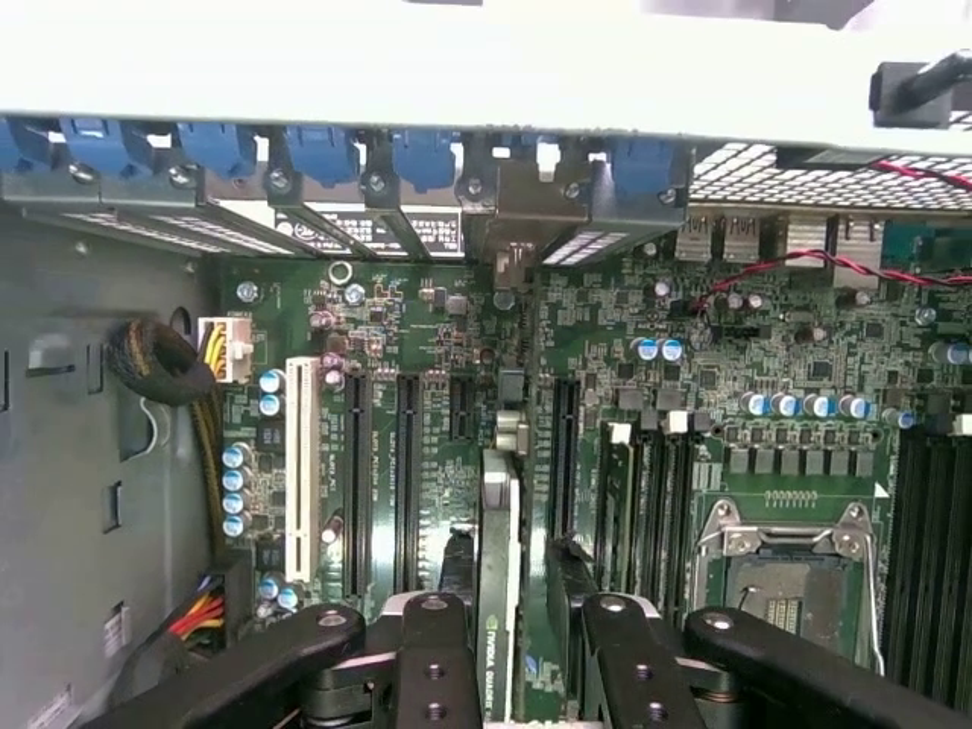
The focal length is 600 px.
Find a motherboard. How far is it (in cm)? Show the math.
Pixel: (687, 424)
Opposite edges: (225, 497), (897, 463)
Size in pixels = sqrt((897 - 225)^2 + (497 - 463)^2) = 673 px
Real size: about 27.2 cm
Distance from the camera = focal length * real size / size in pixels = 600 * 27.2 / 673 = 24.2 cm
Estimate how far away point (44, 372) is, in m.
0.148
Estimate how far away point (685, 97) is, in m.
0.084
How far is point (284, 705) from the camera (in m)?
0.088
